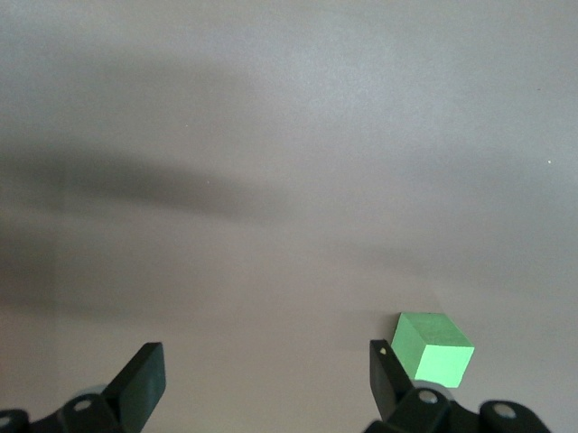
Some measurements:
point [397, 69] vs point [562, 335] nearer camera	point [397, 69]
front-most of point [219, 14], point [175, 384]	point [219, 14]
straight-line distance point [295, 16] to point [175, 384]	41.6 cm
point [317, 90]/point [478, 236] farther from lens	point [478, 236]
